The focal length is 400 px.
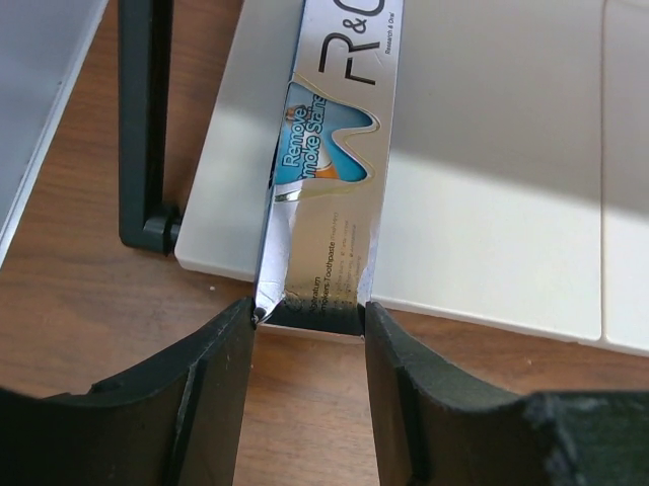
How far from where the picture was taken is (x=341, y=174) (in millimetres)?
160

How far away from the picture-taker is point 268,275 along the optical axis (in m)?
0.148

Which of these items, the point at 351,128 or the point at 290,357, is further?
the point at 290,357

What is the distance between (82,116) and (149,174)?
0.079m

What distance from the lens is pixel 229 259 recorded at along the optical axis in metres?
0.186

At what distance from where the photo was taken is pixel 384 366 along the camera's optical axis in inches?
3.86

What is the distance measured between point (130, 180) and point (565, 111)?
0.816 feet

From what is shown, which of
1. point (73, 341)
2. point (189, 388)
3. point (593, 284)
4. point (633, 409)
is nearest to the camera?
point (633, 409)

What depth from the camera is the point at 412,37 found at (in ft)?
0.760

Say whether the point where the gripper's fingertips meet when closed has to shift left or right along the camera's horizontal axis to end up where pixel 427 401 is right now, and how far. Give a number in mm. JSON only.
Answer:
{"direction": "right", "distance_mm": 23}

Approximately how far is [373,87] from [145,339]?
0.163 metres

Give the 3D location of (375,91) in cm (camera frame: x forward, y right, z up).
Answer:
(17.2, 1.9, 6.8)

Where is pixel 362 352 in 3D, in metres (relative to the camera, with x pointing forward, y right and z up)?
(0.215, 0.017, -0.058)

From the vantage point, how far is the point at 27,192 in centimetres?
20.2

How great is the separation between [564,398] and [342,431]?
0.192m

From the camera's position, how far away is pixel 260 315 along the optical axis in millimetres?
144

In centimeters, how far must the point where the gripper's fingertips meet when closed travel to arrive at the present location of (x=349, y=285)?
1.8

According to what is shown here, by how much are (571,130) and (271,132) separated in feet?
0.597

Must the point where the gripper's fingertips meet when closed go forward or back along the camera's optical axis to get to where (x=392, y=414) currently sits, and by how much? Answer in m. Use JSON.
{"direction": "back", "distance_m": 0.059}

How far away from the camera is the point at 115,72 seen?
0.222 metres

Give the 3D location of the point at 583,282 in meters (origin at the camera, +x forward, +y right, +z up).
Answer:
(0.219, 0.141, -0.021)

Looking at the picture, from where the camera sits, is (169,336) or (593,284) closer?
(169,336)

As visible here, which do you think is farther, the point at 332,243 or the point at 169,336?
the point at 169,336

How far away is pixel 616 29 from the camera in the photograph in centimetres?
26.2

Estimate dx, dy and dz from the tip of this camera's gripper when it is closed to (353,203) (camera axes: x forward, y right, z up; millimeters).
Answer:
(10, 17, 42)

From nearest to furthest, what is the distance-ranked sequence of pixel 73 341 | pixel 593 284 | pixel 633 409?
pixel 633 409, pixel 73 341, pixel 593 284
